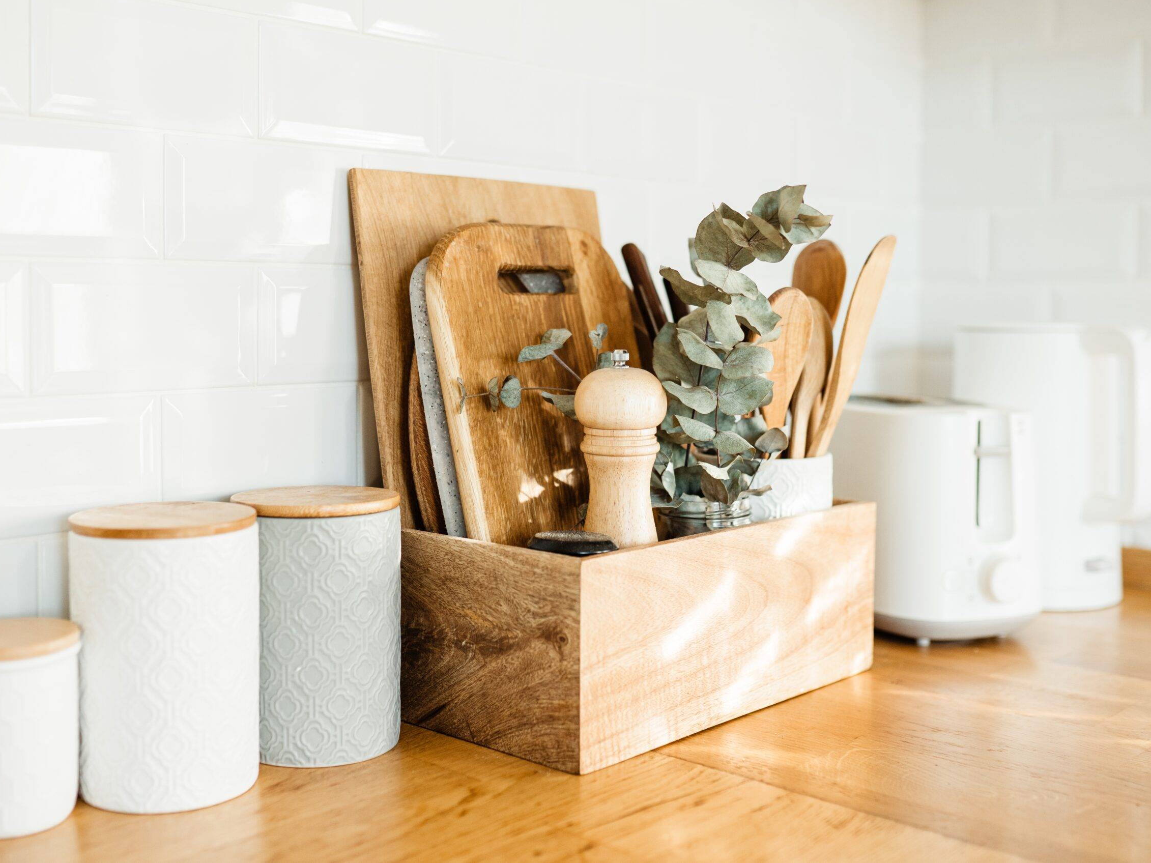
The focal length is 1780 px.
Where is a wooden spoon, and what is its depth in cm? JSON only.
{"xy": [852, 342], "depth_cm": 127.8}
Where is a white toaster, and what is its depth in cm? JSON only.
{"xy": [945, 513], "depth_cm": 134.9}
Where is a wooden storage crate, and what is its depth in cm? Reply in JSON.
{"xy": [631, 635], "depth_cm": 109.5}
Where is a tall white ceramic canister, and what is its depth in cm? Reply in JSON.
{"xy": [166, 652], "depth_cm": 101.0}
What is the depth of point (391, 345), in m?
1.20
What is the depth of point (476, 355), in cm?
116.7
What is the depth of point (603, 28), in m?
1.37
